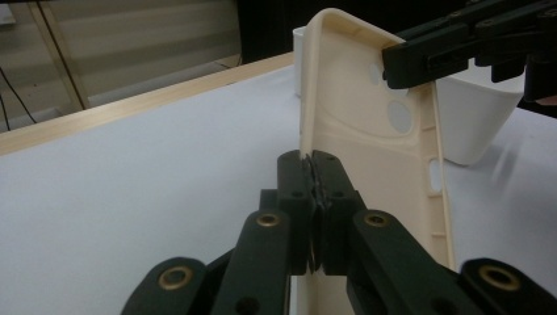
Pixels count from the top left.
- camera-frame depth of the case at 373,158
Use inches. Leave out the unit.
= 6.5
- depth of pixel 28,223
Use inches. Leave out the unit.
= 9.4
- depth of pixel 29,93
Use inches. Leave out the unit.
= 46.0
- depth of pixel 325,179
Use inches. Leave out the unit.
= 3.4
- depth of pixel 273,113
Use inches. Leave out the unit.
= 15.8
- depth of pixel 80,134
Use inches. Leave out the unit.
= 13.5
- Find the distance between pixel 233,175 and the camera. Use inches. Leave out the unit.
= 11.7
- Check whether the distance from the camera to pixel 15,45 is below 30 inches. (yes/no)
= No.
